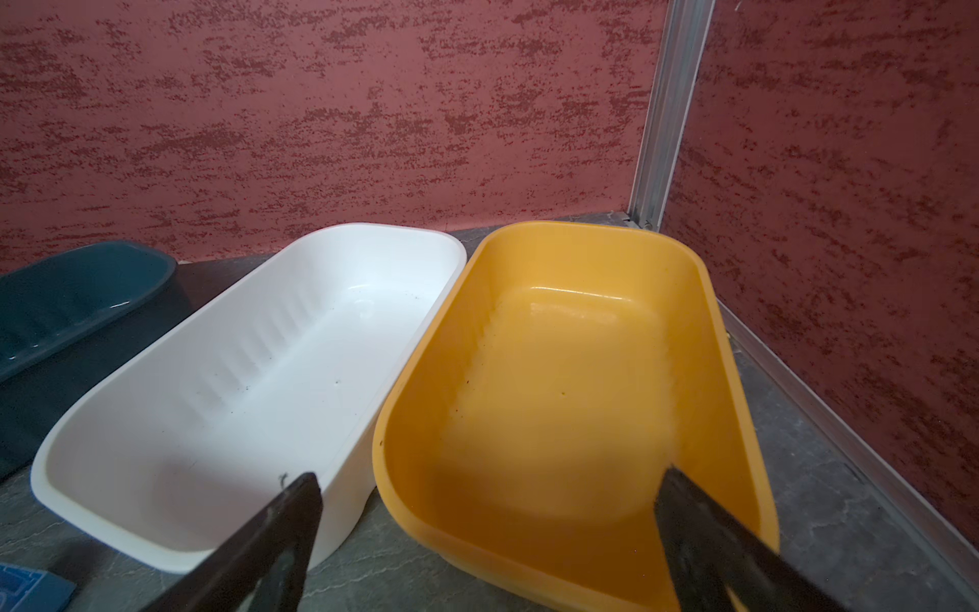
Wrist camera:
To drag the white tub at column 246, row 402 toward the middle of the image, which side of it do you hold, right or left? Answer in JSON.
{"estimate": "right"}

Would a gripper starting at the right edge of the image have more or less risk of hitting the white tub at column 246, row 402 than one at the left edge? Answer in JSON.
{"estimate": "less"}

